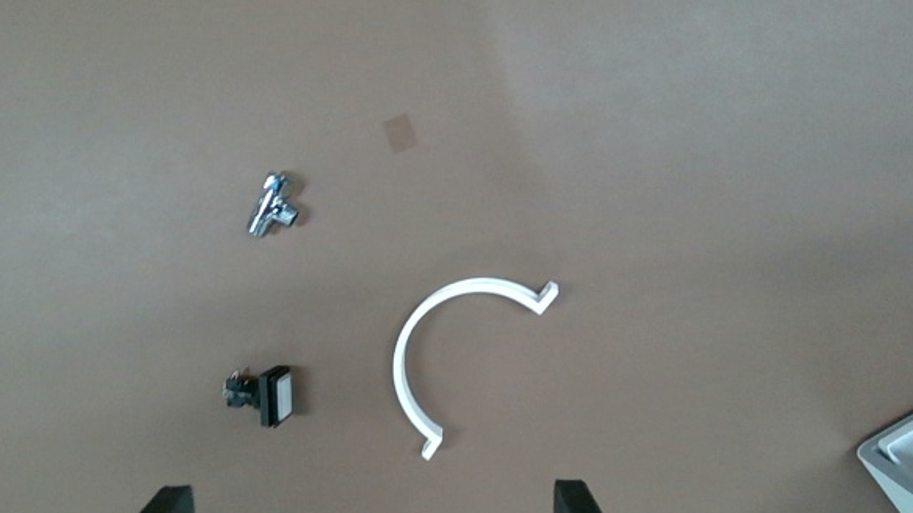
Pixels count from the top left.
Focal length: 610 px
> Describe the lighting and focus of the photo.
Dim, uneven lighting; slightly soft focus
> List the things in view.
Shiny metal T-shaped fitting, white curved strip, small black part with a pale square face, partly visible grey-white object, dark gripper tips
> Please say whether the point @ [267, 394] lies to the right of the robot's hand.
No
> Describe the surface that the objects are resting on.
The objects are on a plain, brownish-grey flat surface.
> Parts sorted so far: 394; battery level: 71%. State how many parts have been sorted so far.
So far, 394 parts have been sorted.
